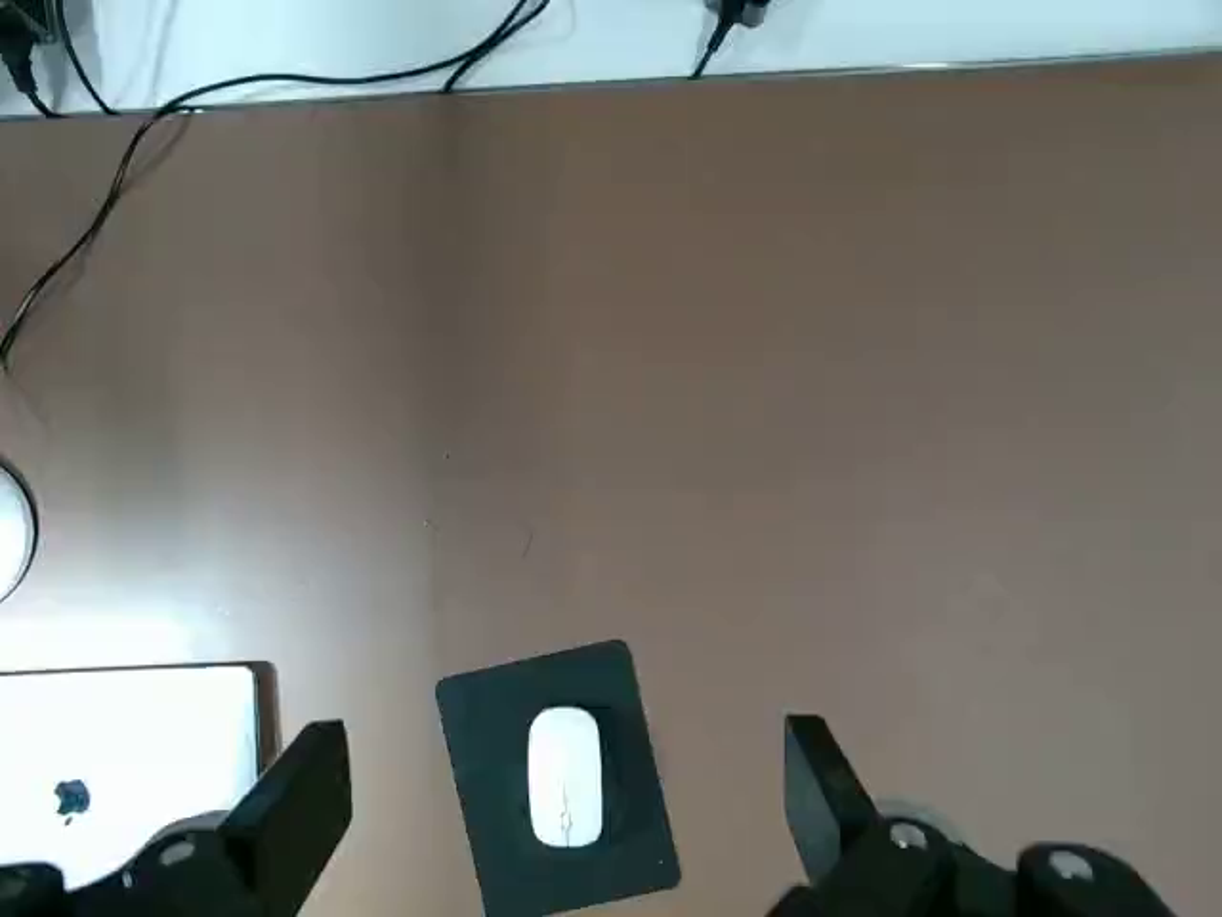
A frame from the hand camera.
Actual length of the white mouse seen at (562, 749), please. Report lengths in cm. around 11.2 cm
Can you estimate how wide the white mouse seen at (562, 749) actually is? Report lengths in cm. around 5.6 cm
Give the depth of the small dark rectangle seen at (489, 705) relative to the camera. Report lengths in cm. around 61.1 cm
